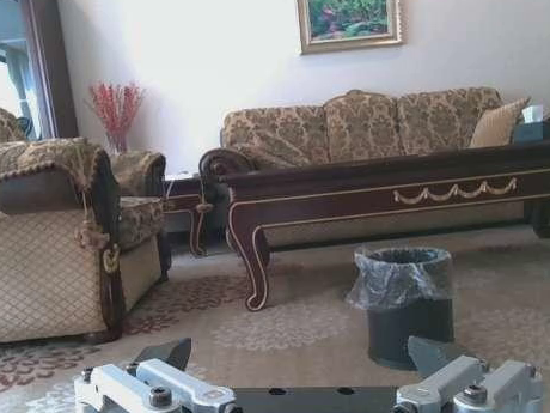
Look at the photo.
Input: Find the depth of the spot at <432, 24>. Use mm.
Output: 3704 mm.
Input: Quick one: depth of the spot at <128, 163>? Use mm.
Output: 2270 mm.
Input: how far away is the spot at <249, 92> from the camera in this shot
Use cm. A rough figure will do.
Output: 372 cm.
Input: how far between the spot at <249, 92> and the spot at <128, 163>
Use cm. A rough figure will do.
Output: 168 cm.
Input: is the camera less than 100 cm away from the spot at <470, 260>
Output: Nope.
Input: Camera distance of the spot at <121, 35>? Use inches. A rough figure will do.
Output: 144 in.
